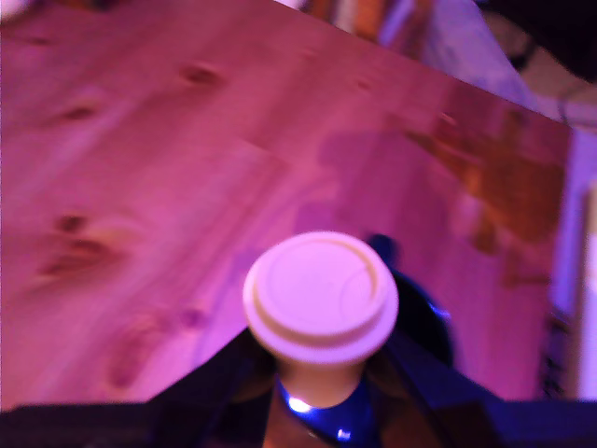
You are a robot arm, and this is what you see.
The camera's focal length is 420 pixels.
**Question:** Would the surface at <197, 333> be more than 14in from the camera in this shot? True or false?
**Answer:** false

**Question:** Say the depth of the surface at <59, 229>.
**Answer:** It's roughly 11.3in from the lens.

**Question:** Would the surface at <395, 113> be more than 8in from the camera in this shot? True or false?
**Answer:** true

**Question:** how far apart the surface at <395, 113> and the surface at <406, 147>
**Answer:** roughly 1.8in

**Question:** How much further from the camera does the surface at <406, 147> appear to be than the surface at <24, 265>?
**Answer:** by 4.5in

